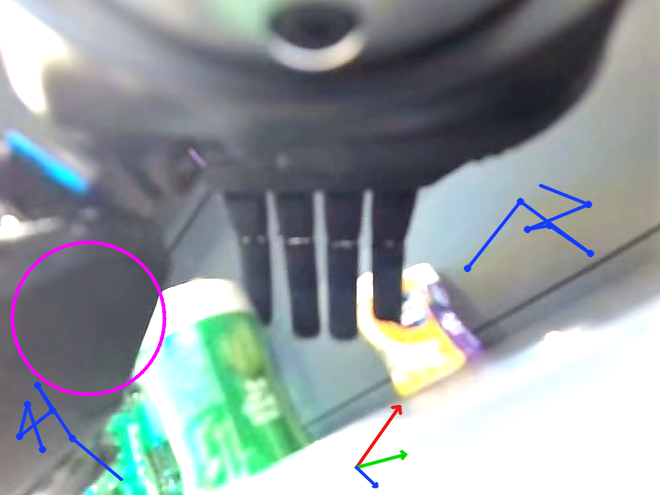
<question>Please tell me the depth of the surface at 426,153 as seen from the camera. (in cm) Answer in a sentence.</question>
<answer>The distance between the camera and the surface at 426,153 comes out to 6.7 cm.</answer>
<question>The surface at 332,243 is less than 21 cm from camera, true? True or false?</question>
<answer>True.</answer>
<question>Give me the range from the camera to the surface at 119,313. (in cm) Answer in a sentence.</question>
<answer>The surface at 119,313 appears at a camera distance of 7.4 cm.</answer>
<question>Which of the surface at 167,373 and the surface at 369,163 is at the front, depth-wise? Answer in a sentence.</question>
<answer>The surface at 167,373 and the surface at 369,163 differ in depth, and the closer of them is the surface at 369,163.</answer>
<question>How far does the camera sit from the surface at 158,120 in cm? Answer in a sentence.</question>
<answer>The surface at 158,120 is at a depth of 6.2 cm.</answer>
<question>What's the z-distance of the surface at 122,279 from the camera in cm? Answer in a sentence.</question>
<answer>As far as I can tell, the surface at 122,279 is 6.9 cm from the camera.</answer>
